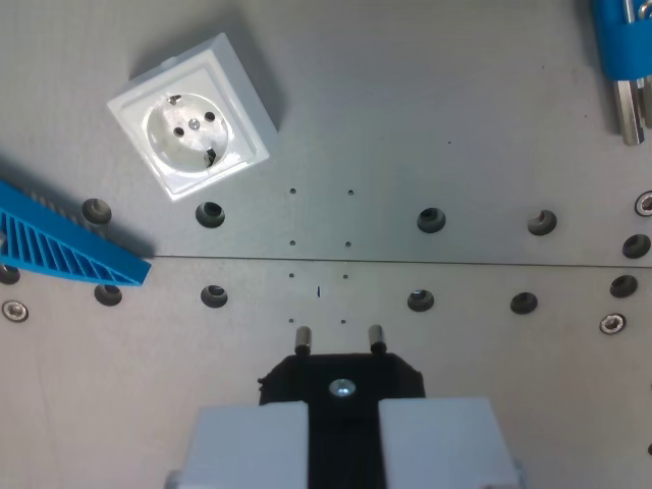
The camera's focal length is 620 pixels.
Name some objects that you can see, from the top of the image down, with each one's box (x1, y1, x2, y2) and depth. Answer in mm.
blue hex key set: [593, 0, 652, 146]; 300 mm
white power socket: [108, 34, 277, 200]; 314 mm

